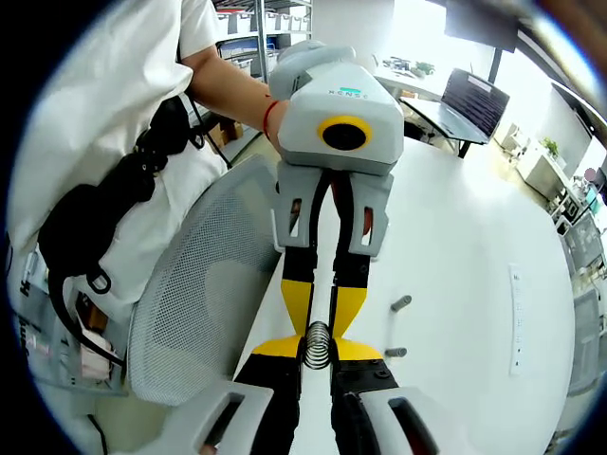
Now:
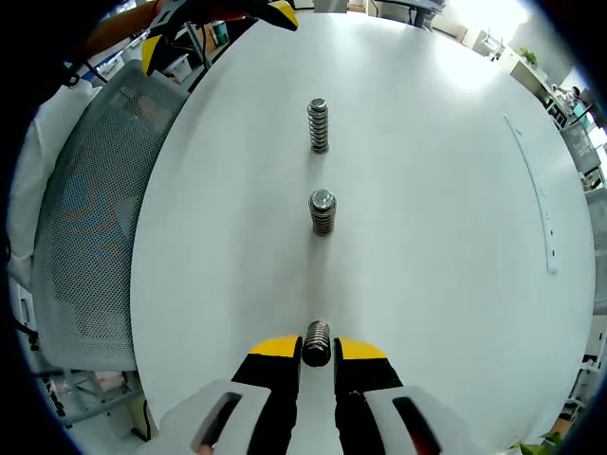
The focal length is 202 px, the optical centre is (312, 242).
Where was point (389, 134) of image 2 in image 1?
[429, 301]
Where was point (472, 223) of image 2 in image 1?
[458, 352]
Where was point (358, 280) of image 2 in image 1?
[397, 377]
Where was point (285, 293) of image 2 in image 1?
hidden
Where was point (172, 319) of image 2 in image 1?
hidden
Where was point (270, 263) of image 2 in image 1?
hidden
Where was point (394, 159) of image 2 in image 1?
[427, 318]
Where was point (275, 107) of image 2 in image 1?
[371, 267]
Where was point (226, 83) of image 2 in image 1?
[333, 220]
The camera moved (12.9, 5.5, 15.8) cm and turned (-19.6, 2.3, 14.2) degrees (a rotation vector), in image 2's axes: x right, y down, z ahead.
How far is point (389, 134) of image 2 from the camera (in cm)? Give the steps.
Same point in image 1: (429, 301)
Lens distortion: too large to triangulate
Depth: about 17.8 cm
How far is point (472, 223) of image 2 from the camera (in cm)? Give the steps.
Same point in image 1: (458, 352)
Lens distortion: too large to triangulate
Depth: about 15.6 cm
